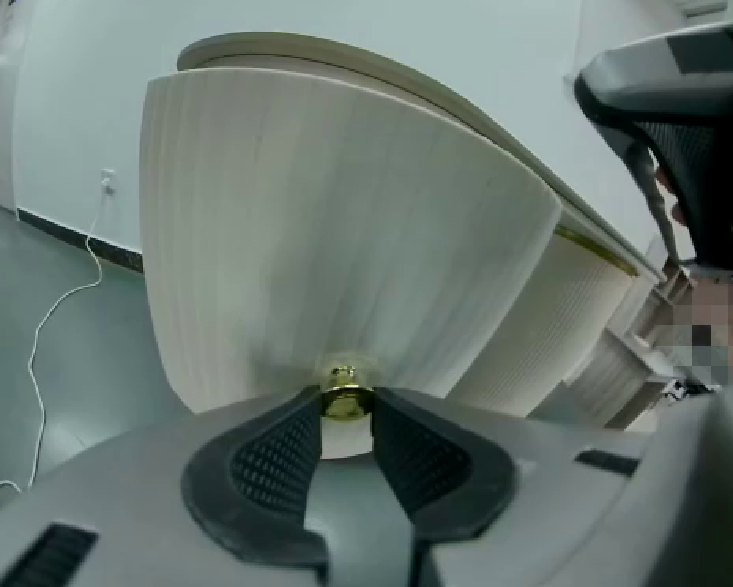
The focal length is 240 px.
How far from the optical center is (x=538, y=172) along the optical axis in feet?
0.74

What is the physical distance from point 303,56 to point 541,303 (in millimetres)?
713

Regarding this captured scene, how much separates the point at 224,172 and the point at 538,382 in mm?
826

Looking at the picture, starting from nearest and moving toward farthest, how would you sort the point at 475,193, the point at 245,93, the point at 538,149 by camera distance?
1. the point at 245,93
2. the point at 475,193
3. the point at 538,149

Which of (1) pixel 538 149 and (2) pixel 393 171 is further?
(1) pixel 538 149

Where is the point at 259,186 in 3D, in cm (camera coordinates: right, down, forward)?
(-4.2, -4.2, 8.3)

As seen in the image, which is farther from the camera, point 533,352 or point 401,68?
point 533,352

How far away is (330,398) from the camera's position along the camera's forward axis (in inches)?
4.22

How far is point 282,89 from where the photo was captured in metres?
0.07

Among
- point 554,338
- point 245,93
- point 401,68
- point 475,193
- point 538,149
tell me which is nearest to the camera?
point 245,93

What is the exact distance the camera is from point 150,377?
58.8 cm

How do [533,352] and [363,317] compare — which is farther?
[533,352]

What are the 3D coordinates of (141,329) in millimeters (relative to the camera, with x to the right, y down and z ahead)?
(-847, 157, 683)

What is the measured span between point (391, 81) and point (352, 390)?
0.20 meters

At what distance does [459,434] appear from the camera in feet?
0.23

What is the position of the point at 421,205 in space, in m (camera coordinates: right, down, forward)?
(0.024, -0.037, 0.096)

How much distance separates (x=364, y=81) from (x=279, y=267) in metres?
0.15

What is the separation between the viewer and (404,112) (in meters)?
0.07

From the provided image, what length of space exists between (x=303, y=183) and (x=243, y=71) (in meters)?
0.05

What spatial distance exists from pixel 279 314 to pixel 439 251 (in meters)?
0.08

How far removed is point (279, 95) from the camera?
6.6 centimetres

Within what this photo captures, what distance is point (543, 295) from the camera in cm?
56.8

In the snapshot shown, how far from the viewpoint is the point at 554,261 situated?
21.07 inches
